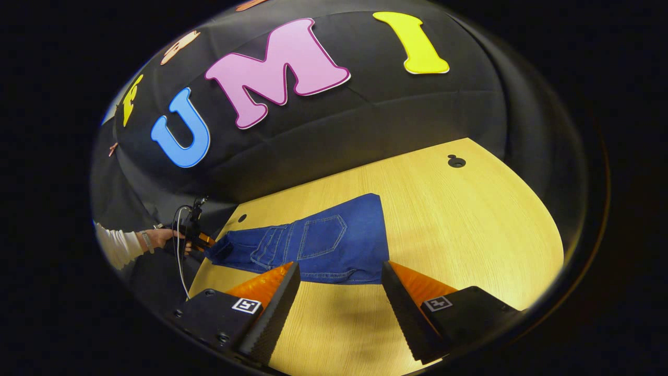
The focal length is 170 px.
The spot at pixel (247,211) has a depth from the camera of 671 mm.
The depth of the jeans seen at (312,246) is 330 mm.
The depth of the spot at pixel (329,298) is 233 mm.
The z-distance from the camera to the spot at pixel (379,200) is 362 mm.
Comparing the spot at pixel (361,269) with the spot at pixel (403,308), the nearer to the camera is the spot at pixel (403,308).
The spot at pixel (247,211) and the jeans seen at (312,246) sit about 490 mm from each other.
